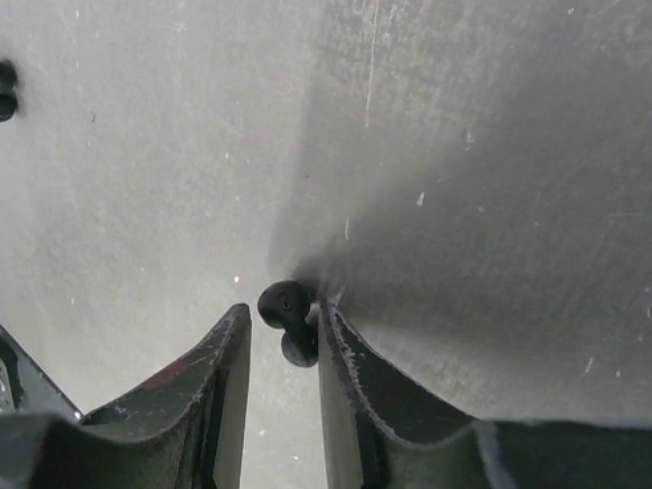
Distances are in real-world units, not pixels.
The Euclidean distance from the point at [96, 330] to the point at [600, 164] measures 24.8 cm.
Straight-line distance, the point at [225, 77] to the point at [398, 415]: 10.9 cm.
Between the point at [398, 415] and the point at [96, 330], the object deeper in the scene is the point at [96, 330].
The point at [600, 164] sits 9.8 cm from the camera.
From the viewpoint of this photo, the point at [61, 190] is 23.3 cm away.
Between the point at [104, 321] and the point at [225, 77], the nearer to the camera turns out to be the point at [225, 77].
